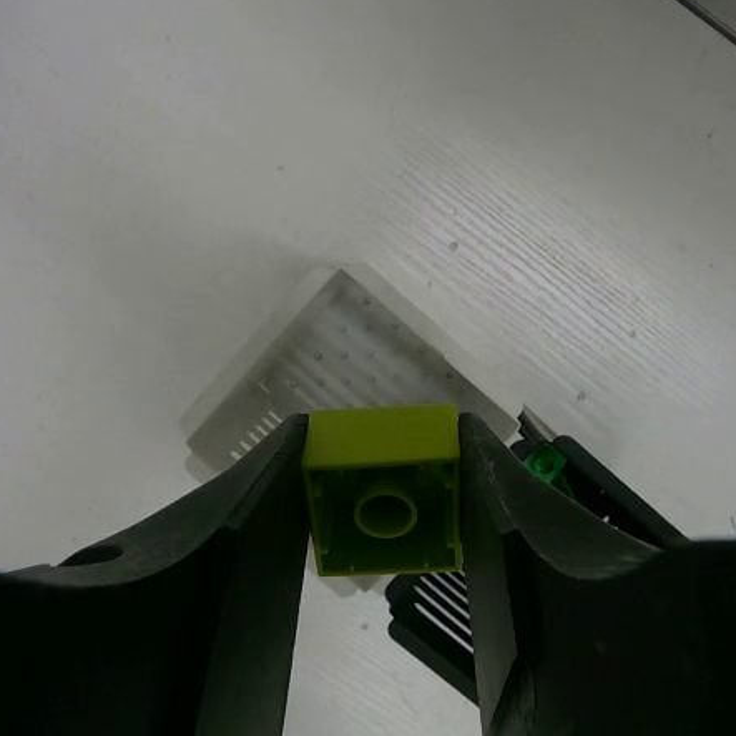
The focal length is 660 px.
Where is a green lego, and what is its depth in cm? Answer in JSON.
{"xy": [379, 466], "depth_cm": 13.0}
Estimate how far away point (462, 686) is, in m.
0.211
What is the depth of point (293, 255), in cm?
30.1
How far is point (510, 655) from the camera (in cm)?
7.0
